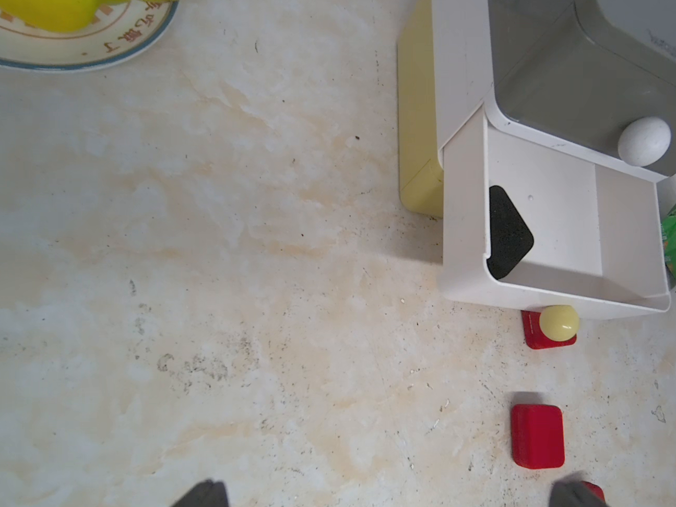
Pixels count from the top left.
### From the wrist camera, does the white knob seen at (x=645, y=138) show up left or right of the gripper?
right

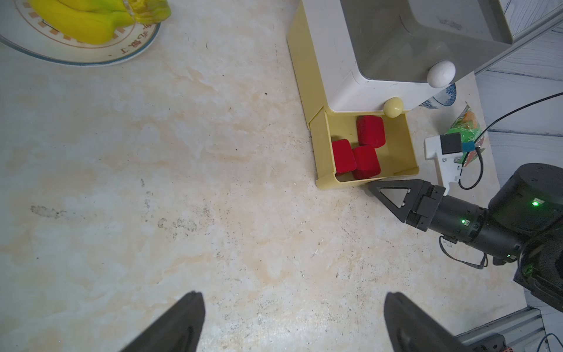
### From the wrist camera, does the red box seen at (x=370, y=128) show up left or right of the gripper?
right

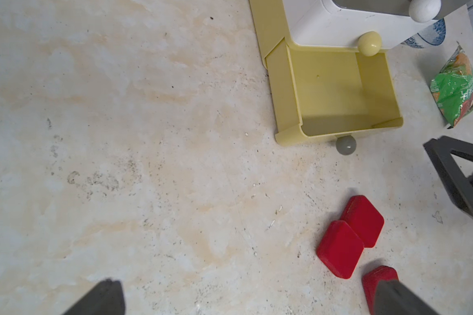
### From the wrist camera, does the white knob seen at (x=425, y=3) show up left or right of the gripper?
right

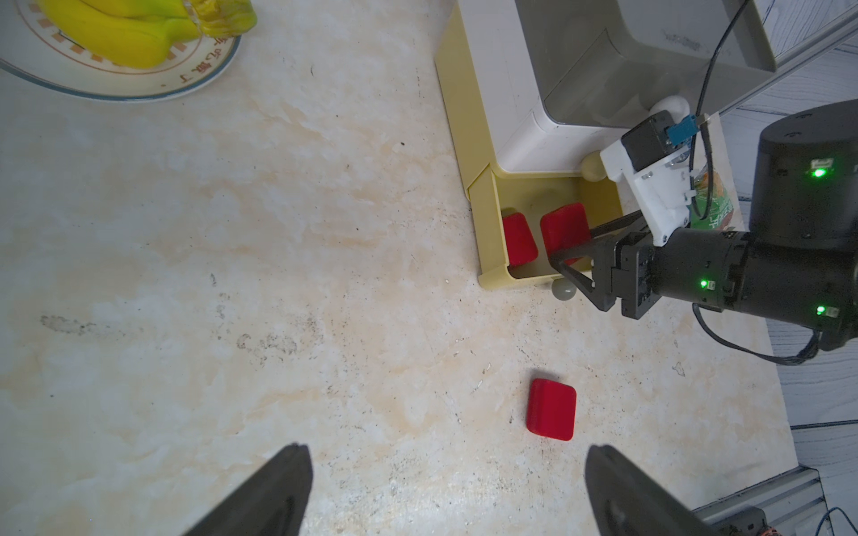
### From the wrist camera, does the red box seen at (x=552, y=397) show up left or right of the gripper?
right

